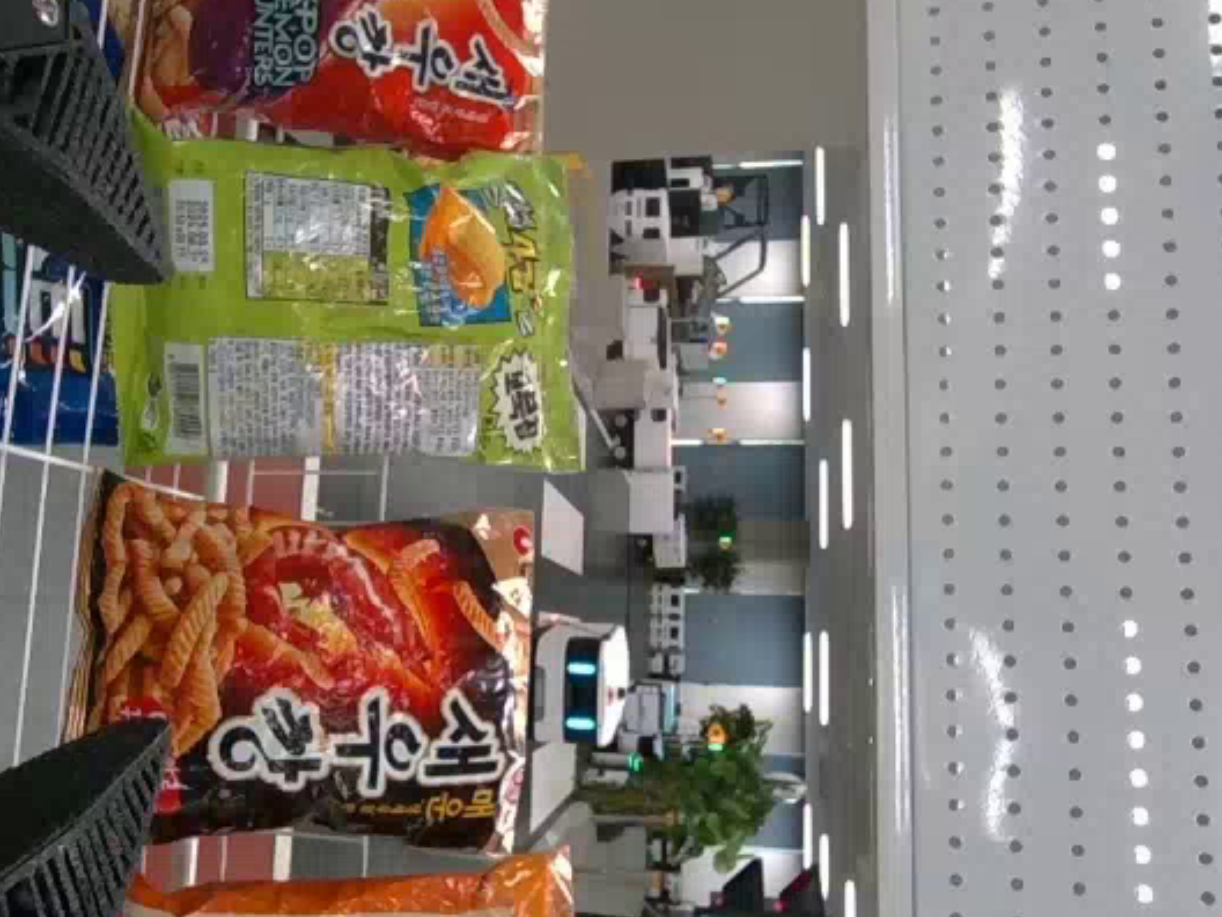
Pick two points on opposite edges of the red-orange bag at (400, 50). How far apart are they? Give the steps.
True span ≈ 19.1 cm
Opposite edges: (149, 50), (542, 50)
Apparent span = 542 - 149 = 393 px
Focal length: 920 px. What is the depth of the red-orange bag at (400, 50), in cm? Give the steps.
Distance = focal length × true span / apparent span = 920 × 19.1 / 393 = 44.7 cm
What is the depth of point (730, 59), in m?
2.026
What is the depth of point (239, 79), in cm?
42.7
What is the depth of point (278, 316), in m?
0.414
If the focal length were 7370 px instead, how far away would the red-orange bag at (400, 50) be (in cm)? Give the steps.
Distance = focal length × true span / apparent span = 7370 × 19.1 / 393 = 358.2 cm
